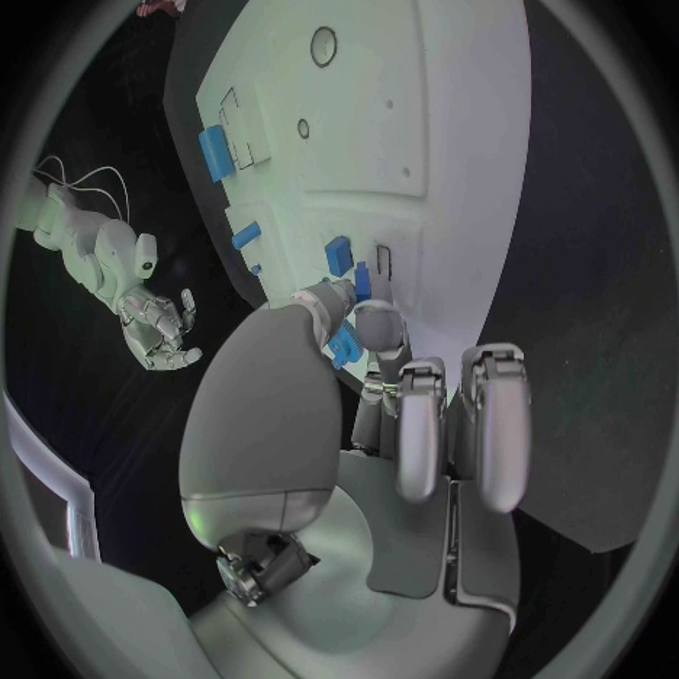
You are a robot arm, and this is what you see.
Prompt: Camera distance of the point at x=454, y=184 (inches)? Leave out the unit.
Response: 3.3

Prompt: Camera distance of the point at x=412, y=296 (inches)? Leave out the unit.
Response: 5.5

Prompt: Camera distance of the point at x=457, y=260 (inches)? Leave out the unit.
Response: 4.2

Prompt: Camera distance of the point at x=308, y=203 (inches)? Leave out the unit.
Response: 6.7

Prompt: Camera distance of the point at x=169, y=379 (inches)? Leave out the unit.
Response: 36.1

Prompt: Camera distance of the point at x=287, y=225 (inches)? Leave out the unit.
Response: 8.4

